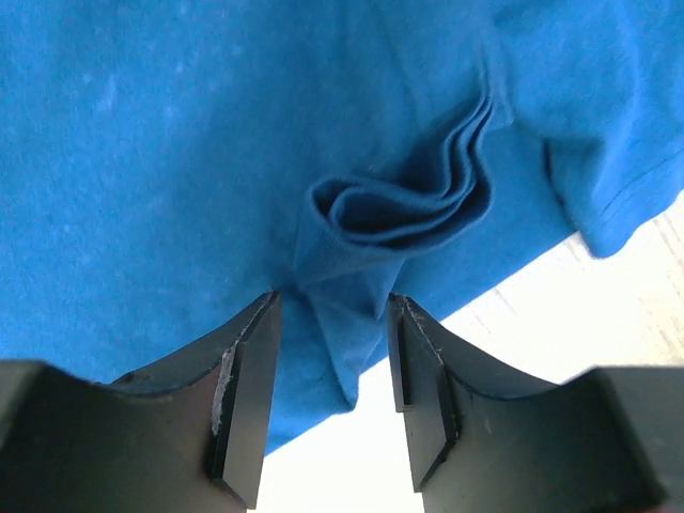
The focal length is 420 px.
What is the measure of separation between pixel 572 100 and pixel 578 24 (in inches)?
1.00

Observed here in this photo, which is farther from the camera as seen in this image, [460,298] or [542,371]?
[542,371]

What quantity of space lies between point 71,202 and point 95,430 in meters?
0.106

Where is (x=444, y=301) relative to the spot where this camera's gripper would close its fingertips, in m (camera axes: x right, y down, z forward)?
(0.047, 0.002, 0.035)

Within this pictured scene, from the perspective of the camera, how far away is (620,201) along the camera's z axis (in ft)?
0.582

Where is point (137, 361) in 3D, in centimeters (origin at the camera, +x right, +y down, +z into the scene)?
(-7.2, 3.7, 14.5)

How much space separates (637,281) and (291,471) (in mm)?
203

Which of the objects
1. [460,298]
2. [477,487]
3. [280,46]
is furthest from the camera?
[460,298]

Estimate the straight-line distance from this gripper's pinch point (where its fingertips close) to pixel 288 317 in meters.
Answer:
0.019

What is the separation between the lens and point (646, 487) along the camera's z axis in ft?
0.104

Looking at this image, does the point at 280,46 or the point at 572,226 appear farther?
the point at 572,226

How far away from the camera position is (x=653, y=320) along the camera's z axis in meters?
0.228

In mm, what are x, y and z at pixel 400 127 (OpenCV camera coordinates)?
(18, -41, 132)

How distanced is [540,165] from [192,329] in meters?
0.151

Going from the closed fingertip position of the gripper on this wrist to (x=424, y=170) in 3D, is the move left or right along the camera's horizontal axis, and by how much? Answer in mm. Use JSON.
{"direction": "right", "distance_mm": 30}

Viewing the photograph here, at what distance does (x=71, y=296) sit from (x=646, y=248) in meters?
0.253

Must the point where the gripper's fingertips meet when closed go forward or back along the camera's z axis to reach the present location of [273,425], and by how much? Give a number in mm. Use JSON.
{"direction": "forward", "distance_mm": 27}

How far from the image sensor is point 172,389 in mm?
62

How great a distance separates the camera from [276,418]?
0.568ft

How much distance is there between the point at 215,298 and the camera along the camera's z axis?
14.2 cm

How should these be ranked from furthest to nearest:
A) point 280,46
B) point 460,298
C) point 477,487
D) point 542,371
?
1. point 542,371
2. point 460,298
3. point 280,46
4. point 477,487

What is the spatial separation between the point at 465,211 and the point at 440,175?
0.014m

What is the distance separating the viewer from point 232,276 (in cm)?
13.9

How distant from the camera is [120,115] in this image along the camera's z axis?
0.123 metres

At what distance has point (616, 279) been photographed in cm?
21.2

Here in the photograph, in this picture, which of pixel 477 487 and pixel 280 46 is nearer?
pixel 477 487

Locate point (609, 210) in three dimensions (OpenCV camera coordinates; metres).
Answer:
(0.112, -0.019, 0.174)
